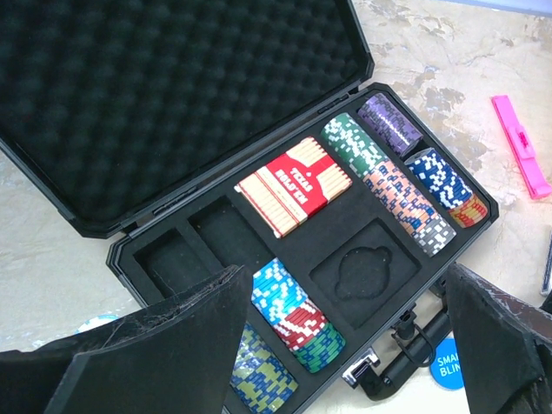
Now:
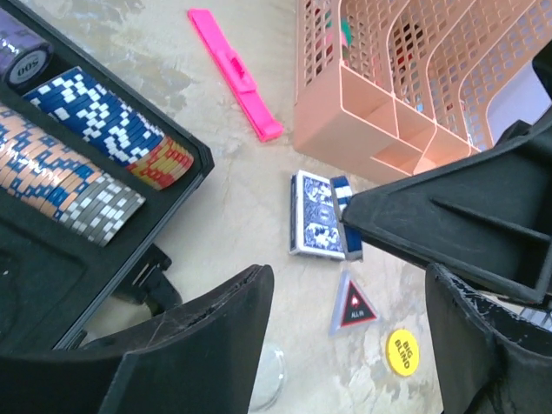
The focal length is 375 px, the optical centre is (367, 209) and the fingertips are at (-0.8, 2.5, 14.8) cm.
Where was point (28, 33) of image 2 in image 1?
[416, 131]
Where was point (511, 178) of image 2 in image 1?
out of view
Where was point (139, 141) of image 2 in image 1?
[458, 195]
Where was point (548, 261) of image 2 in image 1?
out of view
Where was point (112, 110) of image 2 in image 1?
[447, 175]
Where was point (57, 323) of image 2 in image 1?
[404, 294]
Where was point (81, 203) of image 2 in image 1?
[426, 230]
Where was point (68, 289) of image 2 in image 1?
[410, 277]
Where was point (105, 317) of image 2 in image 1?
[422, 301]
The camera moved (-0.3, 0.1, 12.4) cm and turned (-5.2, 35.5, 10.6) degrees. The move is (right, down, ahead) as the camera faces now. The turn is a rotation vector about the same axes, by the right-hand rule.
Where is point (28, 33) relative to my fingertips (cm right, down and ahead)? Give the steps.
Match in image 1: (416, 131)
Lens distortion: small
Corrected for the turn = (416, 131) rotated by (5.2, -35.5, -10.6) degrees = (143, 96)
Parallax in x = 143 - 28 = 115 px
Pixels from centre = 143 - 367 = -224 px
Depth = (focal length · move right - pixels from centre · move ahead) / parallax = (375 · (-0.3) - (-224) · 12.4) / 115 = (-112.5 - (-2777.6)) / 115 = 2665.1 / 115 = 23.2 cm
Right of the camera ≈ -21.2 cm
Down from the camera ≈ -11.0 cm
Offset = (right, down, depth) - fingertips = (-21.2, -11.0, 23.2) - (-0.8, 2.5, 14.8) = (-20.4, -13.5, 8.4) cm
Between the fingers? no
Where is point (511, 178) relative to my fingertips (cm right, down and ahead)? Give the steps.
Match in image 1: out of view, so can't triangulate
Depth by eye ≈ 15.4 cm
Right of the camera = (x - centre x) · depth / focal length = (511 - 367) · 15.4 / 375 = 5.9 cm
Down from the camera = (y - centre y) · depth / focal length = (178 - 209) · 15.4 / 375 = -1.3 cm
Offset = (right, down, depth) - fingertips = (5.9, -1.3, 15.4) - (-0.8, 2.5, 14.8) = (6.7, -3.8, 0.6) cm
Between the fingers? no
